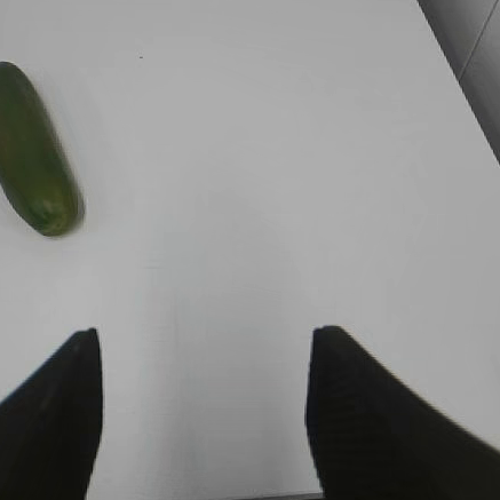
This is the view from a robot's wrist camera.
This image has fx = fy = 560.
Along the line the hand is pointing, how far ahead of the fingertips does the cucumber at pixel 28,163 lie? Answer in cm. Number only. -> 29.4
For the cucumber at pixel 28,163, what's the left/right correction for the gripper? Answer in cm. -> left: 12.1
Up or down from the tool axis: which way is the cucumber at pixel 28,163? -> down
